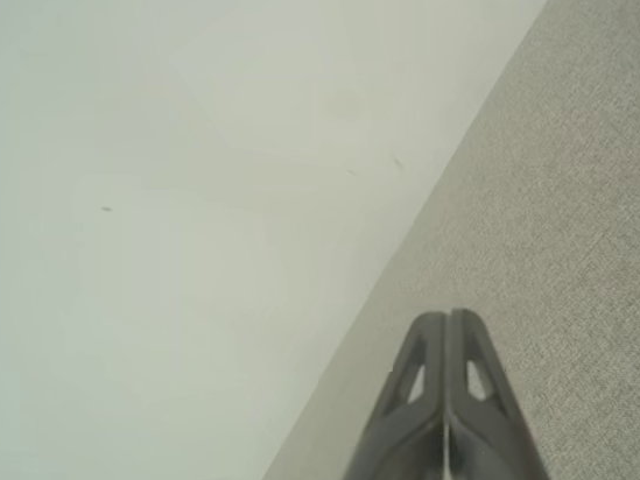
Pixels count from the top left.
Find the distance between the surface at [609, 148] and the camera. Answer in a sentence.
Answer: Measured from the camera, the surface at [609, 148] is 25.0cm away.
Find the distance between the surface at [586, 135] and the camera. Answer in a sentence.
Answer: Measured from the camera, the surface at [586, 135] is 26.8cm away.
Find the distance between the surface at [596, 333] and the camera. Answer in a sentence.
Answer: Measured from the camera, the surface at [596, 333] is 20.6cm away.
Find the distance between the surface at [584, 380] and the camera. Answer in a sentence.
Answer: Measured from the camera, the surface at [584, 380] is 20.2cm away.
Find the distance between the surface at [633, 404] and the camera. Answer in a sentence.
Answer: Measured from the camera, the surface at [633, 404] is 17.4cm away.
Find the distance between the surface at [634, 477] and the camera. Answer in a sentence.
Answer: Measured from the camera, the surface at [634, 477] is 16.1cm away.
